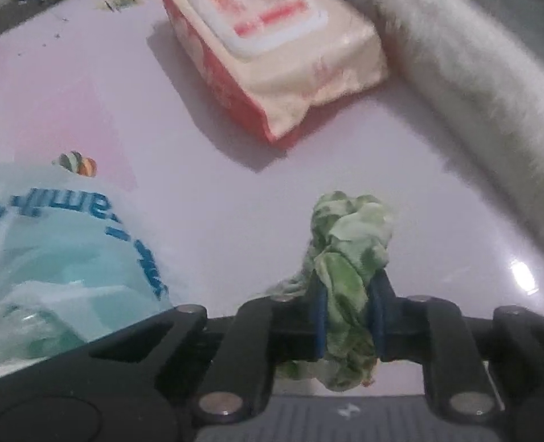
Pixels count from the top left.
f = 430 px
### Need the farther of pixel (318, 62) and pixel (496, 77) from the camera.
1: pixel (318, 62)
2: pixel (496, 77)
1: pixel (318, 62)

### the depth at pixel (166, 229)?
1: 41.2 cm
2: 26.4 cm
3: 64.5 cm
2: 26.4 cm

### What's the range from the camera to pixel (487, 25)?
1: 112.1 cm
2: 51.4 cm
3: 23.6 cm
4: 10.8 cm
3: 23.6 cm

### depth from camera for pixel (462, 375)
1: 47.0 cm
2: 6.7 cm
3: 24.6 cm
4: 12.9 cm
2: 6.7 cm

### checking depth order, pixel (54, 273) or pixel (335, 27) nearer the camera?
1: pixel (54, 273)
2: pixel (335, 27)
1: pixel (54, 273)

